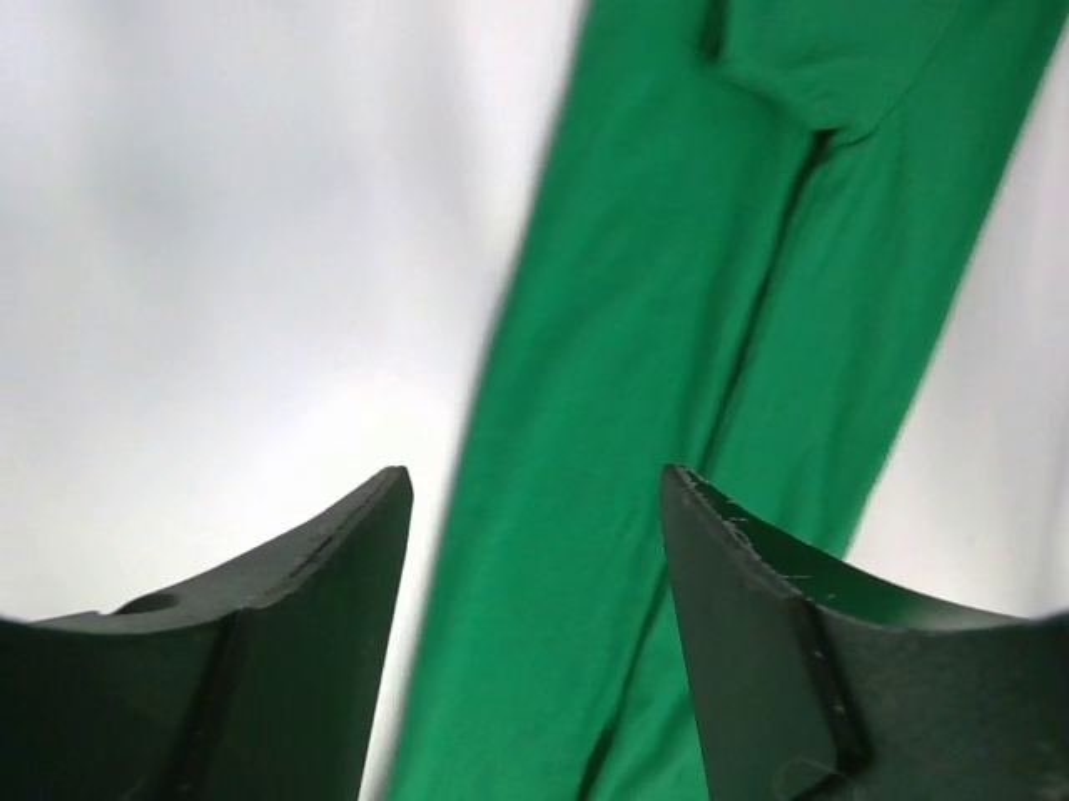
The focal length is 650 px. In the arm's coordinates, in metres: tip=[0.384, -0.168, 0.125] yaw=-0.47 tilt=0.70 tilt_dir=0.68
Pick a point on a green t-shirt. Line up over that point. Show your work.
Green t-shirt: at (702, 419)
Where the gripper would land: (441, 382)
Gap right in the picture ≈ 0.113 m
Gap up in the picture ≈ -0.023 m
Picture right, in the arm's axes = (cos(yaw), sin(yaw)) = (cos(-0.47), sin(-0.47)) = (0.892, -0.453)
Picture up, in the arm's axes = (-sin(yaw), cos(yaw)) = (0.453, 0.892)
Move = gap right × picture right + gap up × picture up = 0.113 × (0.892, -0.453) + (-0.023) × (0.453, 0.892) = (0.090, -0.072) m
New position = tip + move = (0.384, -0.168) + (0.090, -0.072) = (0.474, -0.240) m
Distance to move = √(0.090² + (-0.072)²) = 0.115 m
Lined up already (within 0.02 m)? 0.115 ≥ 0.02, so no
